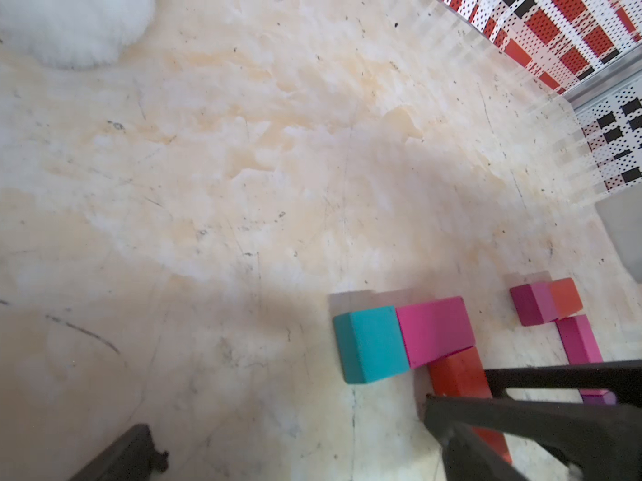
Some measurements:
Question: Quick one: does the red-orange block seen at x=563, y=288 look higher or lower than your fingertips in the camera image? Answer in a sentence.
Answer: The red-orange block seen at x=563, y=288 is higher in the camera image.

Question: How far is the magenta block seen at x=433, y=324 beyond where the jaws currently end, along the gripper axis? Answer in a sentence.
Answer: In the gripper's forward direction, the gap from the tips to the magenta block seen at x=433, y=324 measures 71 millimetres.

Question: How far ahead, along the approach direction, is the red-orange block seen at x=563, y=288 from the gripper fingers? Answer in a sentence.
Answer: The red-orange block seen at x=563, y=288 lies ahead of the gripper tips, along the gripper axis, by 164 millimetres.

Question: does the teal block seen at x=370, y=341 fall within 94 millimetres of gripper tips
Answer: Yes

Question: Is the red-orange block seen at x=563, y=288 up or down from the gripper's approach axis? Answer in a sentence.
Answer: In gripper coordinates, pointing straight at the red-orange block seen at x=563, y=288 requires the gripper to move down.

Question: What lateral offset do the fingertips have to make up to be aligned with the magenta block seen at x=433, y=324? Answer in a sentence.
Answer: Relative to the jaws, the side-to-side position of the magenta block seen at x=433, y=324 is 74 millimetres to the right.

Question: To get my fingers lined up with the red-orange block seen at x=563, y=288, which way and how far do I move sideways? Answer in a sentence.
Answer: The lateral shift required before the jaws line up with the red-orange block seen at x=563, y=288 is 231 millimetres to the right.

